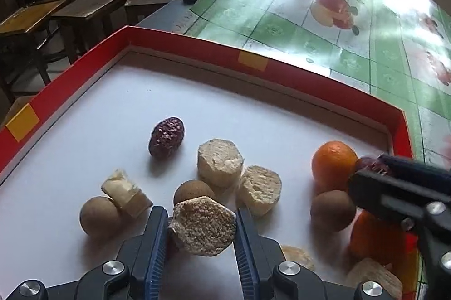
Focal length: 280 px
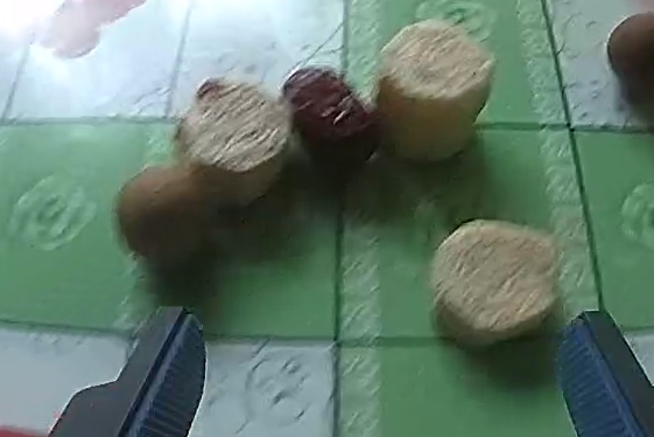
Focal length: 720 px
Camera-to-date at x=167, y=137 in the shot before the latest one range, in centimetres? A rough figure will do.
~17 cm

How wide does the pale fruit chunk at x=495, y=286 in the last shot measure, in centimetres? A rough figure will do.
~3 cm

